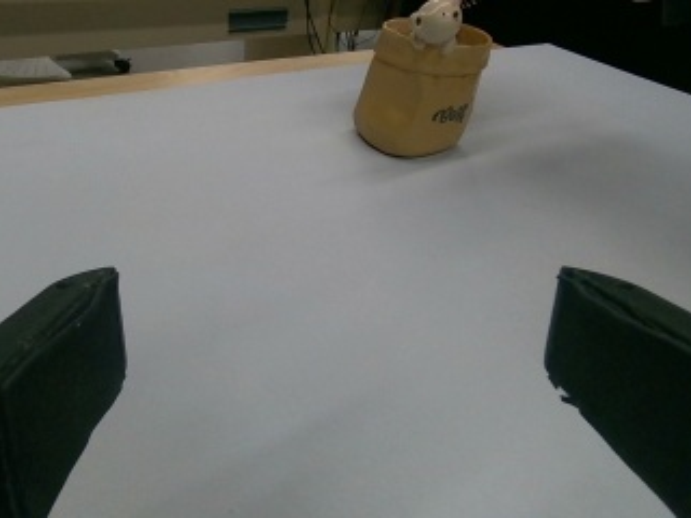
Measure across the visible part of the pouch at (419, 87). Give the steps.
True size: about 7.3 cm
Endpoints: (397, 156), (433, 46)
Apparent size = sqrt((433 - 397)^2 + (156 - 46)^2) = 116 px
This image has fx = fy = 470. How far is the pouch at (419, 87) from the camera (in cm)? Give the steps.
Depth = focal length * true size / apparent size = 470 * 7.3 / 116 = 29.6 cm
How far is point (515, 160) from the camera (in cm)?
34.9
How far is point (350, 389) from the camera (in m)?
0.182
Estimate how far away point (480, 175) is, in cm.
32.4
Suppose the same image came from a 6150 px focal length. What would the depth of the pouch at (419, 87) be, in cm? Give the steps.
Depth = focal length * true size / apparent size = 6150 * 7.3 / 116 = 387.0 cm
